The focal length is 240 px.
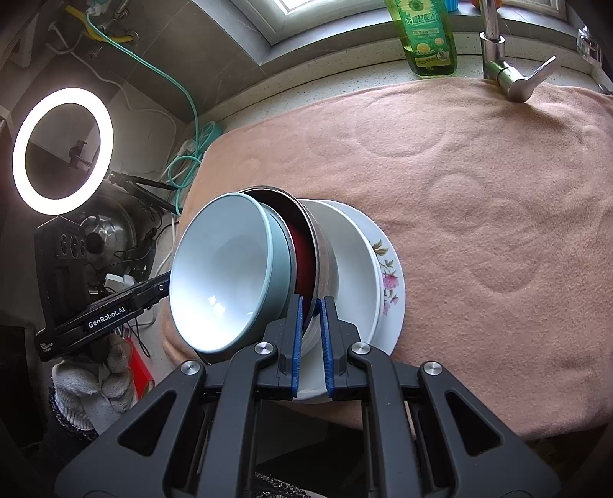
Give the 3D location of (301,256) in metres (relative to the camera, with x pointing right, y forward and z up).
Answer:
(-0.004, 0.141, -0.008)

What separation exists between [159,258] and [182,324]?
46.2cm

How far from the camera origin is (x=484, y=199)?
0.177 metres

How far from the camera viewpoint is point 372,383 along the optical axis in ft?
0.202

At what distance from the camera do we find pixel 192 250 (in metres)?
0.181

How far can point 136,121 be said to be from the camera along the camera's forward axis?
48.0 cm

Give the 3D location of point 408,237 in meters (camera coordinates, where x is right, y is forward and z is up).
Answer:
(0.094, 0.207, 0.004)

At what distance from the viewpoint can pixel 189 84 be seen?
466 millimetres

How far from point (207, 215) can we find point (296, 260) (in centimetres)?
8.8

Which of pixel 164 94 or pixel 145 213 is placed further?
pixel 145 213

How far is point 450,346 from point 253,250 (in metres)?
0.180

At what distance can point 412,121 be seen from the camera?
0.240 meters

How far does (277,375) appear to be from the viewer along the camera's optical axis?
70mm

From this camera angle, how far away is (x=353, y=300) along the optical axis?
175mm

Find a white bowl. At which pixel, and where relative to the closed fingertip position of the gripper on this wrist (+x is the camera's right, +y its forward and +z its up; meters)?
[344, 249], offset (0.028, 0.055, 0.031)

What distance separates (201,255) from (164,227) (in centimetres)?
47.1

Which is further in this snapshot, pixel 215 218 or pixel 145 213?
pixel 145 213

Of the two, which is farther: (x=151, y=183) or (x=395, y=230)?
(x=151, y=183)
